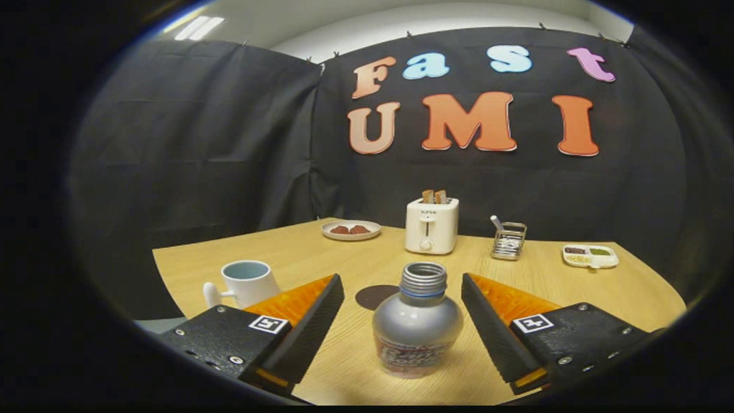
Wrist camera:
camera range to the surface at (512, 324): 7 cm
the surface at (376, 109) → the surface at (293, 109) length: 45 cm
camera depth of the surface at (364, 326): 32 cm
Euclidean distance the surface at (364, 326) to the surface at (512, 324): 30 cm
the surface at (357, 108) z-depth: 110 cm
